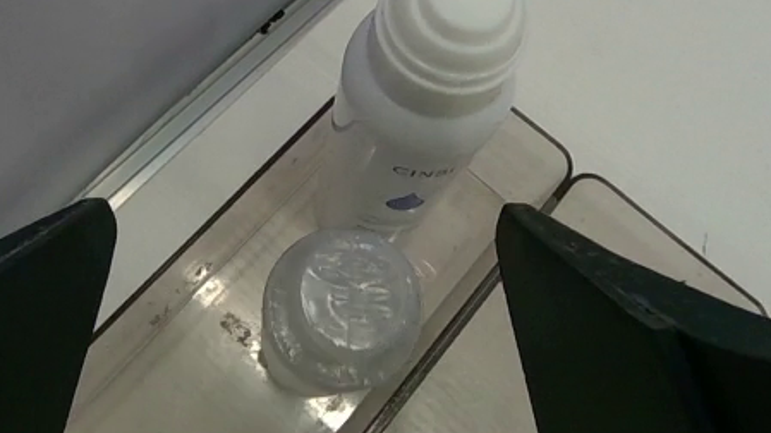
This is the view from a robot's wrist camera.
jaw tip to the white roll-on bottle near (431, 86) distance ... 4 centimetres
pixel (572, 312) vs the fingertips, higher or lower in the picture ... lower
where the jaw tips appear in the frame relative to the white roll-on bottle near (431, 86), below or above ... below
